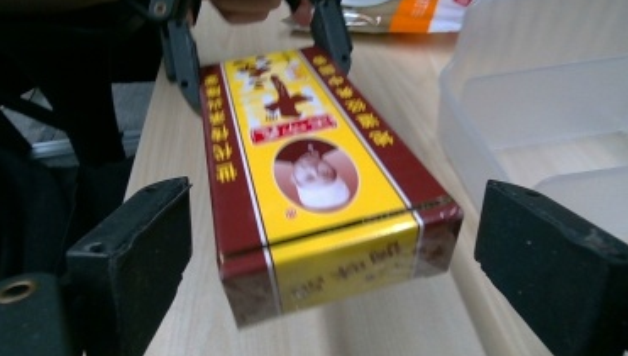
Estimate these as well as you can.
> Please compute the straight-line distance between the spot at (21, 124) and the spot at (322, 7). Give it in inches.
66.0
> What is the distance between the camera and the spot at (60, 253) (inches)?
11.0
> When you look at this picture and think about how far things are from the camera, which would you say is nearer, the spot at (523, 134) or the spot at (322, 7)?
spot at (322, 7)
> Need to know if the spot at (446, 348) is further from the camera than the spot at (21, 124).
No
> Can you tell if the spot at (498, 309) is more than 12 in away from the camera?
No
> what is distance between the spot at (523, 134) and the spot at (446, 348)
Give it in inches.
6.1
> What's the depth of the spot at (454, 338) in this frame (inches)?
7.1
